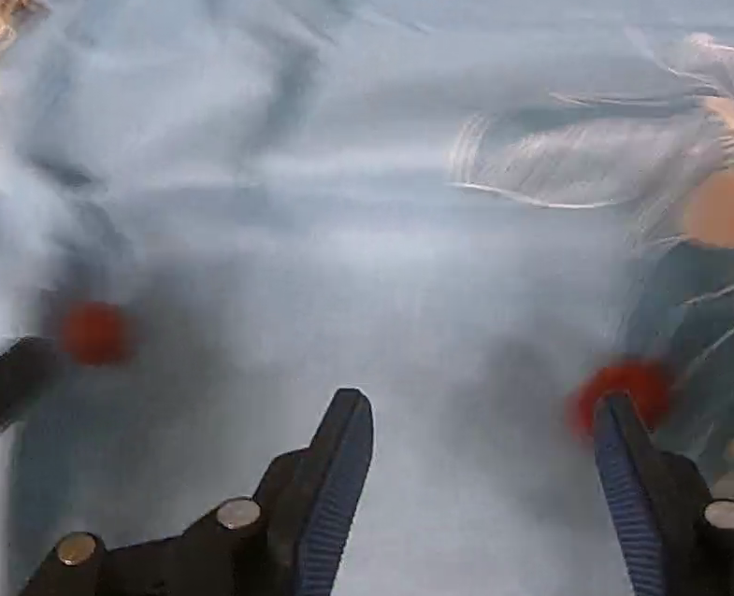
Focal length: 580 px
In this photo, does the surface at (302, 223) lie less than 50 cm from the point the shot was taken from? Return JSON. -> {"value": true}
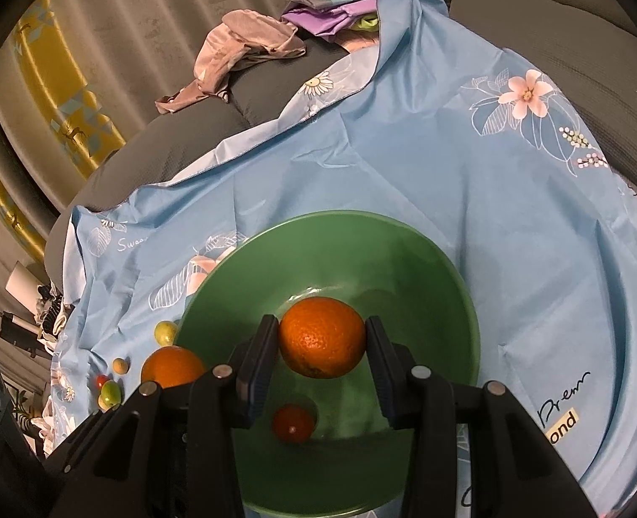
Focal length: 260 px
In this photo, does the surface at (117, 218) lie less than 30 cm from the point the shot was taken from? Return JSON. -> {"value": false}
